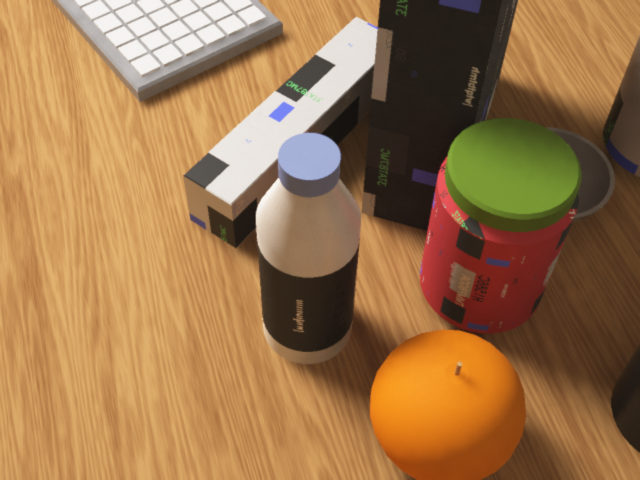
Taking depth into account, the jar seen at (x=498, y=223) and the bottle seen at (x=308, y=252) are 101 mm apart.
The range from the camera to the surface at (x=360, y=414) is 521 mm.
Between the box seen at (x=290, y=111) and the jar seen at (x=498, y=223), the lens is nearest to the jar.
The distance between the camera and the bottle seen at (x=308, y=252) comes out to 449 mm.
Comparing the surface at (x=473, y=323) with the surface at (x=426, y=344), the nearer to the camera is the surface at (x=426, y=344).
The direct distance between the surface at (x=206, y=464) and the surface at (x=517, y=52) works out to 404 mm.
